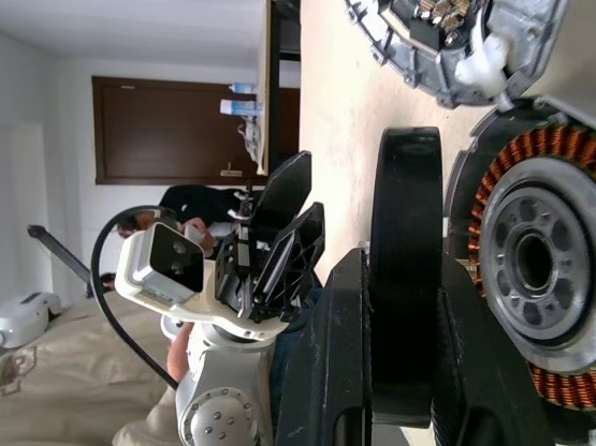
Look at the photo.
approx. length of the black spoked rotor (millimeters): 59
the black spoked rotor grip opening (millimeters): 12
the black spoked rotor to the silver hub straight line (millimeters): 63
farther from viewpoint the black spoked rotor vs the silver hub: silver hub
